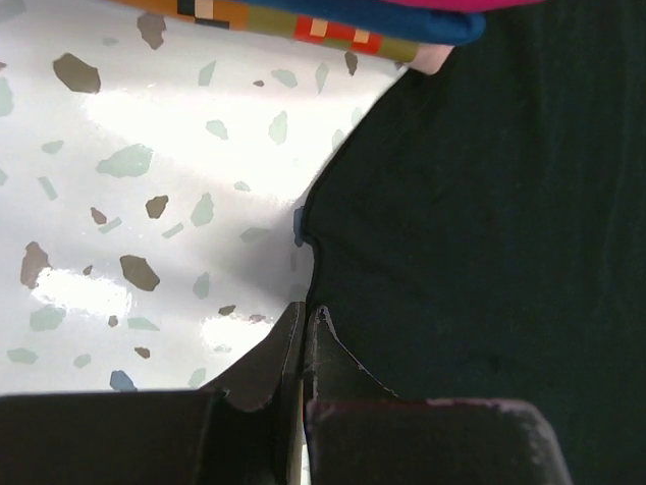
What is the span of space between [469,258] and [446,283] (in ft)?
0.07

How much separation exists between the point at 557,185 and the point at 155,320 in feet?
0.88

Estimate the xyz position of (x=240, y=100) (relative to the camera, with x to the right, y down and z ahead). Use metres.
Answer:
(-0.041, -0.070, 0.197)

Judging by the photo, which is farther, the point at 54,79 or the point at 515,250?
the point at 515,250

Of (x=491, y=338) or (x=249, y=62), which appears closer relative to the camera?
(x=249, y=62)

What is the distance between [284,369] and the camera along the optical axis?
0.280 feet

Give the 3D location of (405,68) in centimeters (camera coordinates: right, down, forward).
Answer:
(4.6, -9.8, 22.4)

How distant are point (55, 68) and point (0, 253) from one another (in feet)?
0.27

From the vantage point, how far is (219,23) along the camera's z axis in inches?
6.39

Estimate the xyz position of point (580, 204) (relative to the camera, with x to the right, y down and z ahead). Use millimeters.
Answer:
(184, -27, 279)

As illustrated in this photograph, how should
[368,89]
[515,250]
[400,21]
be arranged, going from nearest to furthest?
[400,21] < [368,89] < [515,250]

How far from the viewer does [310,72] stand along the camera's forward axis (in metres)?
0.21

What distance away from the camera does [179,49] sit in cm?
18.6

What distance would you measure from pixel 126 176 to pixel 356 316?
0.14 metres

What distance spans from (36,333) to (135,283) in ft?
0.15

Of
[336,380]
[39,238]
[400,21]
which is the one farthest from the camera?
[39,238]

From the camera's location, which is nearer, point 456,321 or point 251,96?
point 251,96

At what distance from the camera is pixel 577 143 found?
272mm

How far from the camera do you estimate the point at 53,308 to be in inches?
7.15

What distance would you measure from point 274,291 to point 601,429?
11.99 inches

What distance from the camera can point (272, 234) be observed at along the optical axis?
0.21 m

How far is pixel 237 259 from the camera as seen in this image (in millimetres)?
206

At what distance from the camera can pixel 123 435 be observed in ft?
0.10
